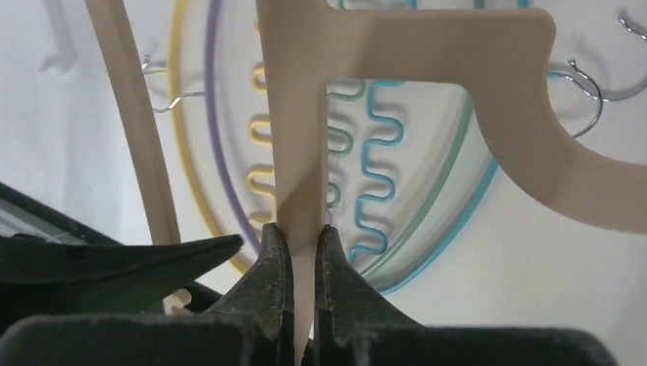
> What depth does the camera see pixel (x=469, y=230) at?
Around 34.1 centimeters
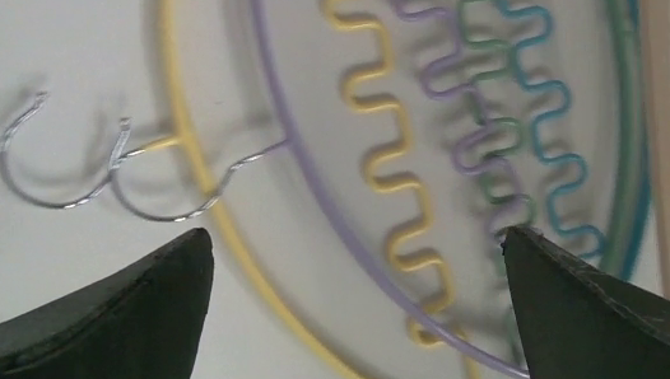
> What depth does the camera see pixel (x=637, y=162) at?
Around 36.4 centimeters
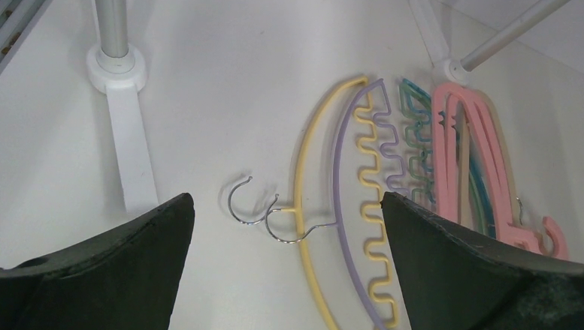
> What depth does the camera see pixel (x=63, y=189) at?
Around 31.2 centimeters
